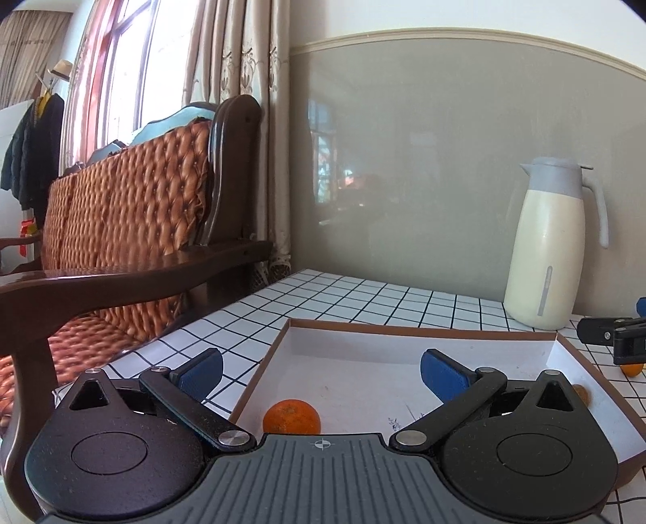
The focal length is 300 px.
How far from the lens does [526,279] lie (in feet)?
1.30

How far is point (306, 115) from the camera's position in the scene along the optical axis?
2.084 feet

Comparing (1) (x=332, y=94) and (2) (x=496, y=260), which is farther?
(1) (x=332, y=94)

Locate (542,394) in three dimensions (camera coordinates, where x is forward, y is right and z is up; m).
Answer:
(0.070, 0.068, -0.036)

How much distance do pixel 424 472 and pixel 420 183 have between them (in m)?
0.59

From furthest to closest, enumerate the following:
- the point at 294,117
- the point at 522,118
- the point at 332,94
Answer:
the point at 294,117, the point at 332,94, the point at 522,118

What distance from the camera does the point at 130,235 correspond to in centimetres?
66.1

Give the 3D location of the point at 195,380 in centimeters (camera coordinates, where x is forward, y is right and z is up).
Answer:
(10.5, -4.9, -4.0)

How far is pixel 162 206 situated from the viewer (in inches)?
23.74

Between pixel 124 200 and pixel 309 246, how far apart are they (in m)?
0.55

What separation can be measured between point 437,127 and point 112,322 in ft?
3.18

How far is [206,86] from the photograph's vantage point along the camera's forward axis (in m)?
0.63

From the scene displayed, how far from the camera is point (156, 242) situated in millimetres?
602

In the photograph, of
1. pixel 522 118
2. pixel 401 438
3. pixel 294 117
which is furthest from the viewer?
pixel 294 117

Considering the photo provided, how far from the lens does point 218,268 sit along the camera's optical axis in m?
0.52

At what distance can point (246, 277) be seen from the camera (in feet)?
2.15

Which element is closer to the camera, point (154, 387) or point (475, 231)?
point (154, 387)

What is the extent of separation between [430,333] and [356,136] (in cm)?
47.2

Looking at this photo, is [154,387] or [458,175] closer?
[154,387]

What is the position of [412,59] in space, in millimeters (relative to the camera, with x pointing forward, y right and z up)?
(495, 193, 467)

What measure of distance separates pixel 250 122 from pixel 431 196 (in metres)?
0.42

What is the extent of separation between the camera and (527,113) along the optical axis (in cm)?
42.3

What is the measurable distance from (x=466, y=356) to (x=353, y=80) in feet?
1.96
